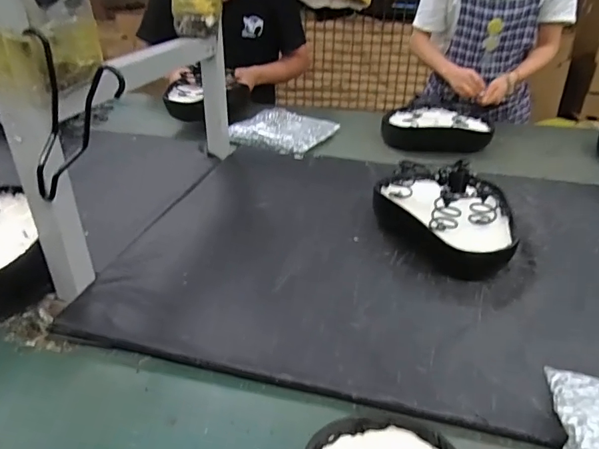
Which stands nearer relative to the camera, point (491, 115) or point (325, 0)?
point (491, 115)

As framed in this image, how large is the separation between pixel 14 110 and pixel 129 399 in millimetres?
359

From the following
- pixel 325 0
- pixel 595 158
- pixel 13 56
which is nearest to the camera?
pixel 13 56

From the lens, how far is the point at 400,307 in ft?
2.087

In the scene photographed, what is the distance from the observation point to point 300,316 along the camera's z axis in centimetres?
61.7

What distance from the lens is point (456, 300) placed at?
0.662m

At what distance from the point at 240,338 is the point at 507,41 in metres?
1.167

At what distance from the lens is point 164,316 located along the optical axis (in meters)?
0.617

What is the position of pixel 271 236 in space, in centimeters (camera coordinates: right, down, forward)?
(-4.8, 2.1, 78.3)

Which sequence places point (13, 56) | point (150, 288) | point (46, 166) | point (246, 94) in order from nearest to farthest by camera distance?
point (13, 56), point (46, 166), point (150, 288), point (246, 94)

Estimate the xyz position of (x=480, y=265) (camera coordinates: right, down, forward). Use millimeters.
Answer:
(275, 62, 696)

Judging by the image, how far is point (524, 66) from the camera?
126.8cm

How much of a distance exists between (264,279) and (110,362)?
9.10 inches

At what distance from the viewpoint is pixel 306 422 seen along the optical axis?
51.0 centimetres

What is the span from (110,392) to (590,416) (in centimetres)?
52.1

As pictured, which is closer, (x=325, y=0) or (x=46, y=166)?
(x=46, y=166)

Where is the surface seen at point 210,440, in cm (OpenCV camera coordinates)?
(-9.5, 23.1, 49.2)

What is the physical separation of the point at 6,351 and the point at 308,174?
642 mm

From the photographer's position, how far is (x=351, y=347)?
1.876 feet

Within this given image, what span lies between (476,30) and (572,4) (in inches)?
9.95

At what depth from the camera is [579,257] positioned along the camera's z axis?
0.746 metres

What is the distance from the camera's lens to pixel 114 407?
52.3 cm

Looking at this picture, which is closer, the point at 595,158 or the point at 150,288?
the point at 150,288
